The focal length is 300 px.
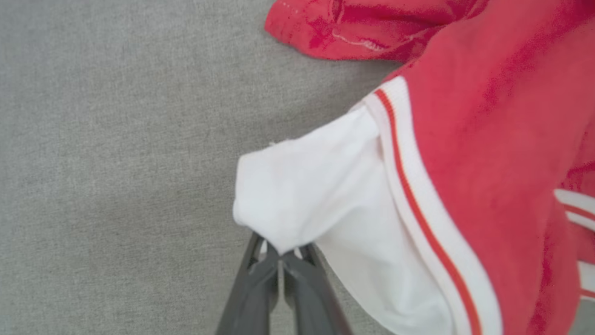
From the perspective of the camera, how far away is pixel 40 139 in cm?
19.1

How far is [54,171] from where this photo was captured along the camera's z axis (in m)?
0.185

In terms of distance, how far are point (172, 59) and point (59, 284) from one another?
15.9 centimetres

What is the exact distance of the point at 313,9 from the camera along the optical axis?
160 mm

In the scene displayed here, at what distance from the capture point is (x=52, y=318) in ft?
0.560

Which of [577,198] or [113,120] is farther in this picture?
[113,120]

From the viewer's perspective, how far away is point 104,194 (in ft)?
0.581

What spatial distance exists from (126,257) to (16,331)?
97mm

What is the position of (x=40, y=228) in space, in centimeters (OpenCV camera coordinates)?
(-16.5, 3.9, 17.9)

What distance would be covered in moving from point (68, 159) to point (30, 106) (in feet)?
0.184

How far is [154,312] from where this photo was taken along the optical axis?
0.541ft

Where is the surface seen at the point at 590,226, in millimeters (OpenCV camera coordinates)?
(144, 29, 147)

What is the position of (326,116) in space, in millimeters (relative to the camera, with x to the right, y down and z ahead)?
(16, -29, 171)

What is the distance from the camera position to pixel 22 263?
17.8 cm

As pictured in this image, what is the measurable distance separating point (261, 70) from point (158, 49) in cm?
7.4

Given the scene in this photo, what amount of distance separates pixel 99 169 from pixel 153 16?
0.359 feet

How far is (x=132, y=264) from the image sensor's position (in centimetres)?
16.9

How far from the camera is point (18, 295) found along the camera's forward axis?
0.175m

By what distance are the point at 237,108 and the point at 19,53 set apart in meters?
0.180

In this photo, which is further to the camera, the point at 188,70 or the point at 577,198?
the point at 188,70
